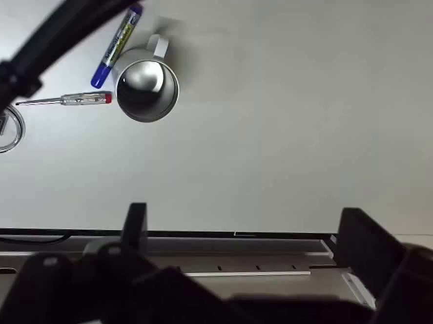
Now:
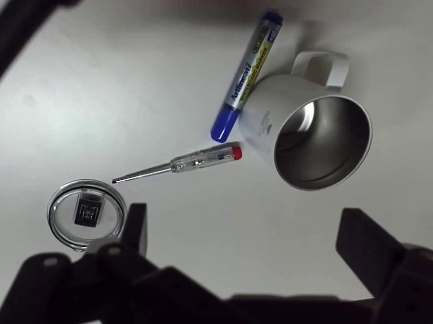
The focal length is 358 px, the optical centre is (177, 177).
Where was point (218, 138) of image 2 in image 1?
[95, 85]
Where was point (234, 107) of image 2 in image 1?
[107, 65]
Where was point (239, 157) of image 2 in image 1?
[109, 101]
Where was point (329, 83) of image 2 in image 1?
[155, 53]
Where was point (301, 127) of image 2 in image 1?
[155, 89]
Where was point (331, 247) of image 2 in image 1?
[177, 184]
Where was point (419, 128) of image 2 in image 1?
[237, 105]
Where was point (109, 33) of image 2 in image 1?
out of view
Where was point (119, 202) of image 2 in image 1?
[19, 120]
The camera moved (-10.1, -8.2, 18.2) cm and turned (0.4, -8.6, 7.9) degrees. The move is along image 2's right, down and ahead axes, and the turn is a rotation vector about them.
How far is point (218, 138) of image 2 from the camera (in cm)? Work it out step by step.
Same point in image 1: (95, 85)
Lens distortion: small
With the camera's turn undone = (95, 85) rotated by (-0.4, 8.6, -7.9) degrees = (139, 98)
Disparity in x = 139 - 218 = -79 px
Pixels from centre = 139 - 177 = -38 px
Depth = (focal length * move right - pixels from centre * move ahead) / disparity = (358 * (-10.1) - (-38) * 18.2) / (-79) = (-3615.8 - (-691.6)) / (-79) = -2924.2 / (-79) = 37.0 cm
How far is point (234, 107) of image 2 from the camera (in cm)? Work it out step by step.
Same point in image 1: (107, 65)
Lens distortion: small
With the camera's turn undone = (107, 65) rotated by (-0.4, 8.6, -7.9) degrees = (147, 77)
Disparity in x = 147 - 234 = -87 px
Pixels from centre = 147 - 177 = -30 px
Depth = (focal length * move right - pixels from centre * move ahead) / disparity = (358 * (-10.1) - (-30) * 18.2) / (-87) = (-3615.8 - (-546)) / (-87) = -3069.8 / (-87) = 35.3 cm
